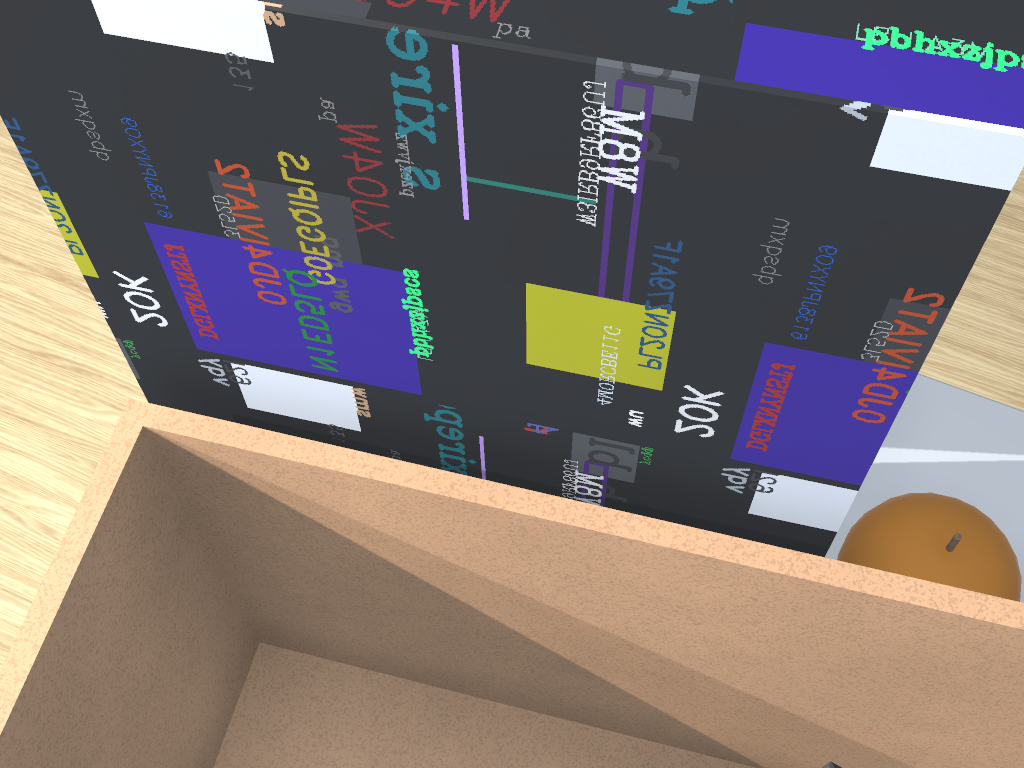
the surface at (260, 487) camera depth: 345 millimeters
the surface at (565, 104) camera depth: 217 millimeters
the surface at (716, 617) camera depth: 341 millimeters
